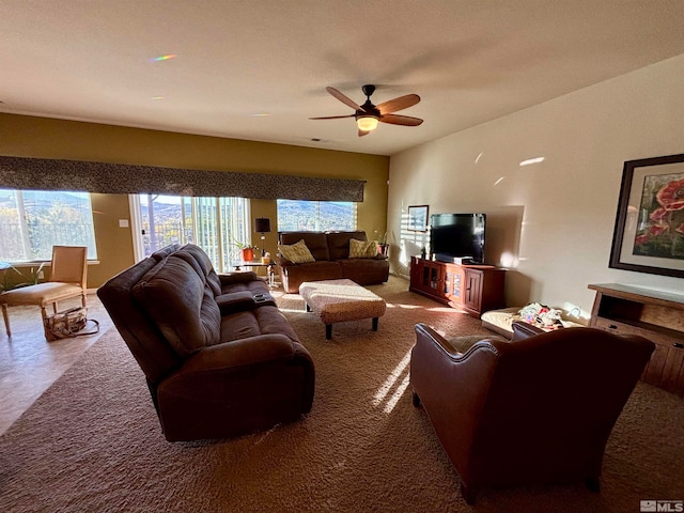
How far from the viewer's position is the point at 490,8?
1.75 m

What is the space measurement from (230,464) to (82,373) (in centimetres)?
171

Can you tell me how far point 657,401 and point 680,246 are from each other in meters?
1.22

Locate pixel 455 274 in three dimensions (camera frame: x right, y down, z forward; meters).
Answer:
(1.57, 0.24, 3.91)

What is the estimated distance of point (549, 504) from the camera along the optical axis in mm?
1277

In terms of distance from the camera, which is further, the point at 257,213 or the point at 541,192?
the point at 257,213

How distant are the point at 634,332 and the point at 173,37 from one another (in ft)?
13.7

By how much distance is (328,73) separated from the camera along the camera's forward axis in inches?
103

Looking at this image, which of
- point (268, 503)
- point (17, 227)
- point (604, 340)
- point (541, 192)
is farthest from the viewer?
point (17, 227)

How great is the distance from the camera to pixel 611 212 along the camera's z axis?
268cm

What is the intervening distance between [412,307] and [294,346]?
2604 millimetres

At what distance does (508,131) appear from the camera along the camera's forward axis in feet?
12.0

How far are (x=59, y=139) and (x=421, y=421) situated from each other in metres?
5.68

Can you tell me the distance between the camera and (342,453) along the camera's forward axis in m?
1.55

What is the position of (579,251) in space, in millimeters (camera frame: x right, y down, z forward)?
(2474, -50, 2943)

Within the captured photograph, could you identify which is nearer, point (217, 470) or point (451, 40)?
point (217, 470)

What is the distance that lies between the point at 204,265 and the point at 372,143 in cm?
379

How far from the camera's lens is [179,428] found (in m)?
1.50

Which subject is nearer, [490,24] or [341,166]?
[490,24]

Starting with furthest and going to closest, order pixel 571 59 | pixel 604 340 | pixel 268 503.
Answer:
1. pixel 571 59
2. pixel 268 503
3. pixel 604 340

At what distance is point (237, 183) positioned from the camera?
498 cm

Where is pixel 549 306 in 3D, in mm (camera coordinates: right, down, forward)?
(2381, 569, 3240)

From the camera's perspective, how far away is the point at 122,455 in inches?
60.1
